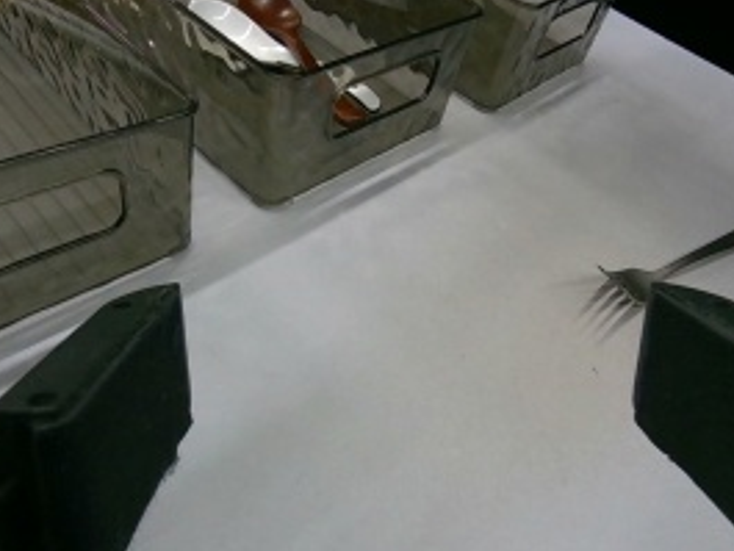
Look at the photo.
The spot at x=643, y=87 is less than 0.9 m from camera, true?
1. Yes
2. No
1
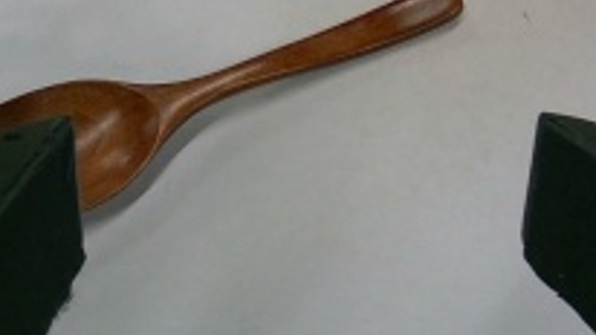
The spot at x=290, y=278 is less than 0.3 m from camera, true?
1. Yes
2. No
1
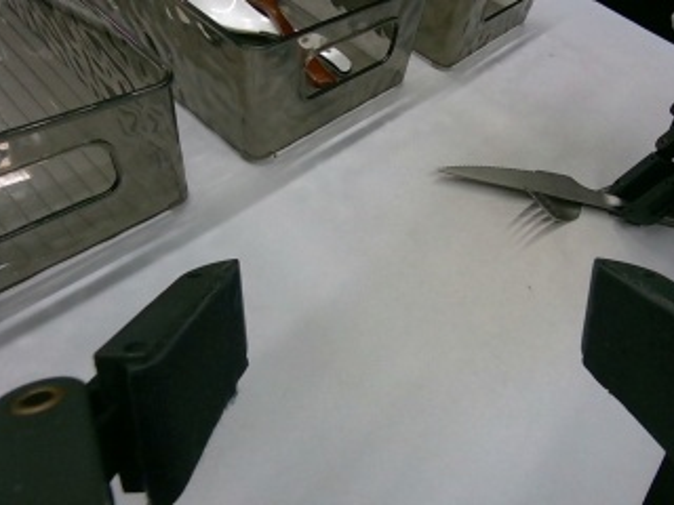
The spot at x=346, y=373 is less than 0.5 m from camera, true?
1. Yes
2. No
1
